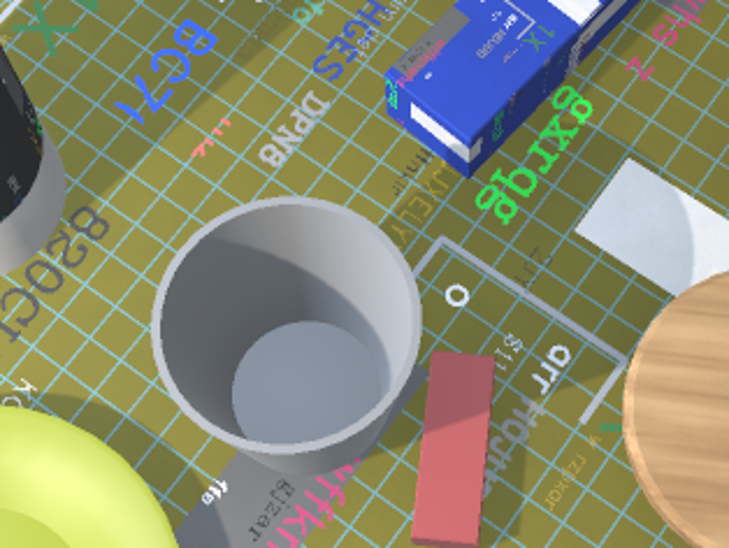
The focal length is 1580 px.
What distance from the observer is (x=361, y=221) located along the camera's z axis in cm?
52.9

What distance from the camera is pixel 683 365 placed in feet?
1.91

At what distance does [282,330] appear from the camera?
605 millimetres

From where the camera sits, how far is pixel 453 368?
23.02 inches

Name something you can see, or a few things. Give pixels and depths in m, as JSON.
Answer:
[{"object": "cup", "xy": [289, 330], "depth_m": 0.605}]

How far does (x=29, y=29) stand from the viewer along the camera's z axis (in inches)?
25.99

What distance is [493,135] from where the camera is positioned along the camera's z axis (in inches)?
24.14

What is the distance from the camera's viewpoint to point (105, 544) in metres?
0.57

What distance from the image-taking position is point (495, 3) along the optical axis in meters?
0.61
